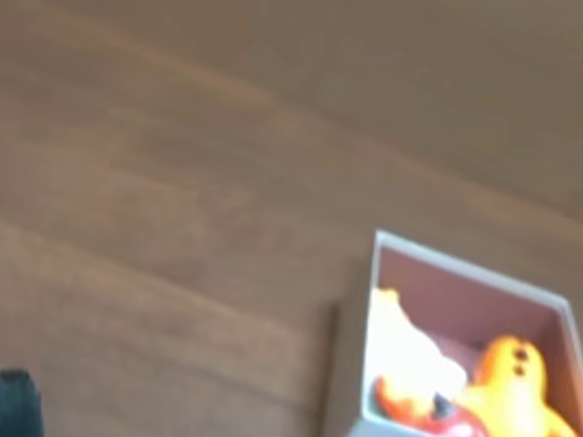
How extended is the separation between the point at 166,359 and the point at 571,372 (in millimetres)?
327

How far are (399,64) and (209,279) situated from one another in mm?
371

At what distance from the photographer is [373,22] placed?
31.95 inches

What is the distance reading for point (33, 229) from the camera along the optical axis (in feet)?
2.00

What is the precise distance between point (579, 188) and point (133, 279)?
1.946ft

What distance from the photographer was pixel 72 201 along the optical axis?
65.0 cm

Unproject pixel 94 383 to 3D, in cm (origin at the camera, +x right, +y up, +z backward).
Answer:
(-13.4, -11.4, -52.7)

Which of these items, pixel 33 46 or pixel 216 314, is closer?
pixel 216 314

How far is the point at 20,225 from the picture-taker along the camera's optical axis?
2.002 ft

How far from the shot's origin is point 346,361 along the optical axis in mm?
555

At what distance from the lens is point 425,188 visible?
0.86 meters

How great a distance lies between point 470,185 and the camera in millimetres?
897

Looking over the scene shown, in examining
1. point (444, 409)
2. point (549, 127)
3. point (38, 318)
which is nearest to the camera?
point (444, 409)

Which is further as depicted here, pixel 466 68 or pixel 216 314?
pixel 466 68

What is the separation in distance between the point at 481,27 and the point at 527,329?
35.7 cm

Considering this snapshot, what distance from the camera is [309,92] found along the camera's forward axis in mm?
882

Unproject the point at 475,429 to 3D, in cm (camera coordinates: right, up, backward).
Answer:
(13.2, -15.0, -50.2)

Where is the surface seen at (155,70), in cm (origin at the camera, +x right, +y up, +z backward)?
(-15.6, 17.5, -84.8)

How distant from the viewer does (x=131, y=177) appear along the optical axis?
2.286 feet

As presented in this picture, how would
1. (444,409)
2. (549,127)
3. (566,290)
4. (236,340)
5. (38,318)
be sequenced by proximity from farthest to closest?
(549,127)
(566,290)
(236,340)
(38,318)
(444,409)

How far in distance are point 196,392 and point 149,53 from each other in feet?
1.54

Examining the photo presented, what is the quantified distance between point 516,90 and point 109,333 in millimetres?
546
